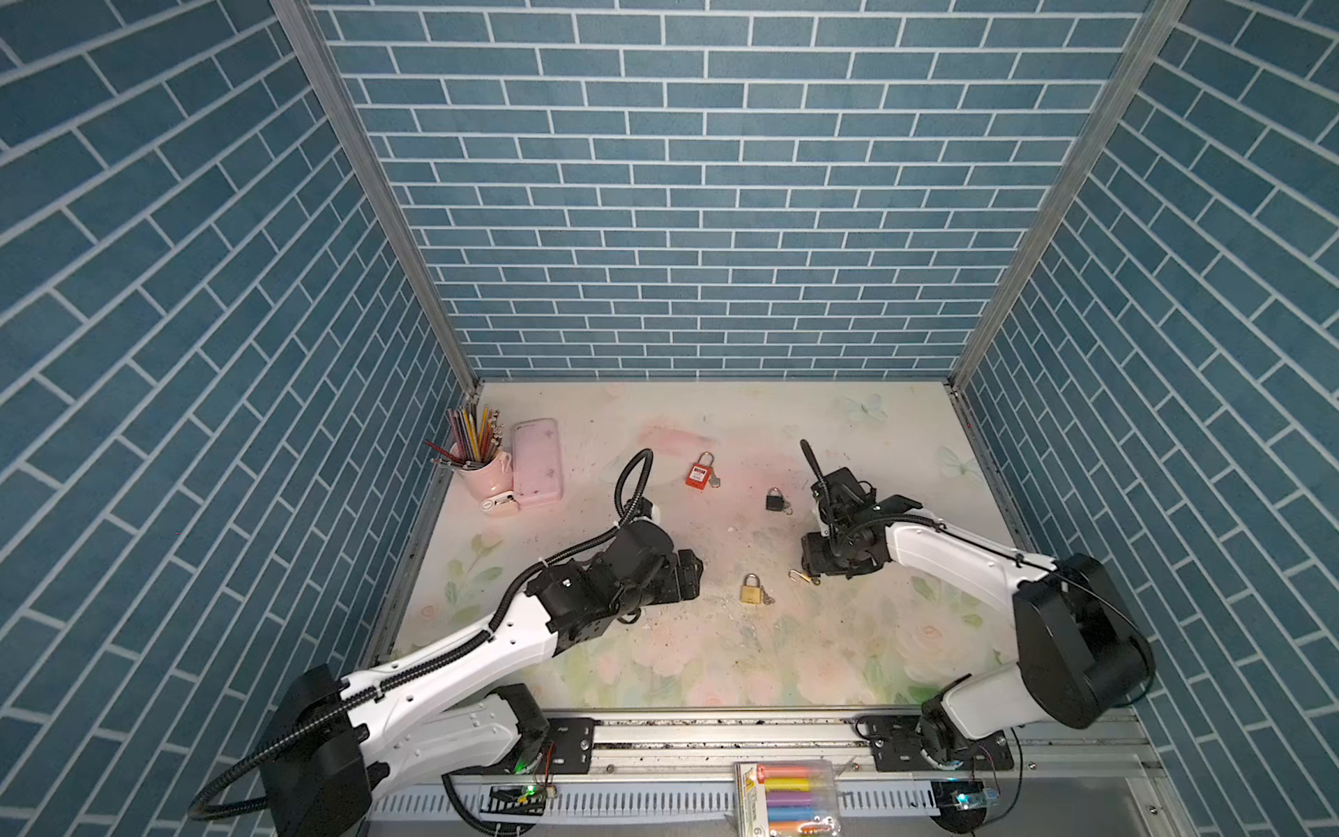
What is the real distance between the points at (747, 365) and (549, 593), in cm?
82.5
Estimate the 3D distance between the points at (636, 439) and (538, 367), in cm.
33.3
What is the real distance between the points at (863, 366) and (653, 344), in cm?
51.5
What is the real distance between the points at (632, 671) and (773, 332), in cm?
74.7
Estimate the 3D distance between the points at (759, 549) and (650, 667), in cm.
28.3
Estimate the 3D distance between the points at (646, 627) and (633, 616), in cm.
21.2
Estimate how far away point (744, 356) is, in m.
1.229
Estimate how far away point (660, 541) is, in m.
0.610
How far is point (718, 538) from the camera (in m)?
0.967
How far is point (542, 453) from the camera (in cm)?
107.1
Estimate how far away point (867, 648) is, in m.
0.826
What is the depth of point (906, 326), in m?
1.158
